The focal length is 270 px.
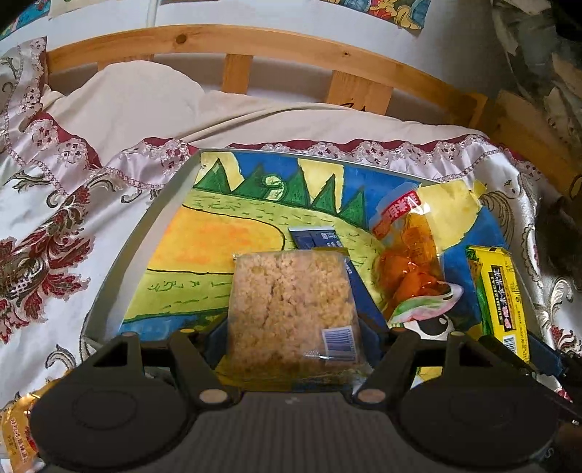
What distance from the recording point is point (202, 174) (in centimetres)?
30.0

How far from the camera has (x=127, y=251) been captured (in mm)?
187

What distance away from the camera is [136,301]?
7.40 inches

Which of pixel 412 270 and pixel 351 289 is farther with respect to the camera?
pixel 412 270

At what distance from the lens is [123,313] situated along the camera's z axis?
17.5cm

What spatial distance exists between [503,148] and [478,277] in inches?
13.99

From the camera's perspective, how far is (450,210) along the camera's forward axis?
0.947 feet

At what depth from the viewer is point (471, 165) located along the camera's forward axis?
32.9cm

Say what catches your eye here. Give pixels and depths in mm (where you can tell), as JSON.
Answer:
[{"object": "small orange packet", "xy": [16, 429]}, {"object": "orange snack bag", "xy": [411, 254], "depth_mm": 199}, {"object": "grey tray", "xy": [145, 233], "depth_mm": 211}, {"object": "blue packet", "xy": [320, 237], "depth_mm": 250}, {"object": "wooden headboard", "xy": [254, 39], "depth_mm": 345}]

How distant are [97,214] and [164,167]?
0.333 feet

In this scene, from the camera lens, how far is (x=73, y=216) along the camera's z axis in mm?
201

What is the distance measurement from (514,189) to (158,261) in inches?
16.02

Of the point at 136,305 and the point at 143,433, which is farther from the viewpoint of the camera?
the point at 136,305

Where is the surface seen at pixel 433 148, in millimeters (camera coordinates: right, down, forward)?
(223, -167, 366)

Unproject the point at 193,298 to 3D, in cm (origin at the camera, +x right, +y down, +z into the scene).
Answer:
(-7.8, 3.6, 19.8)

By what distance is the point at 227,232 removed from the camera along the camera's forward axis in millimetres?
251

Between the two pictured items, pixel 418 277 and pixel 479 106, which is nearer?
pixel 418 277

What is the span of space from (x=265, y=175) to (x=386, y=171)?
0.145 m
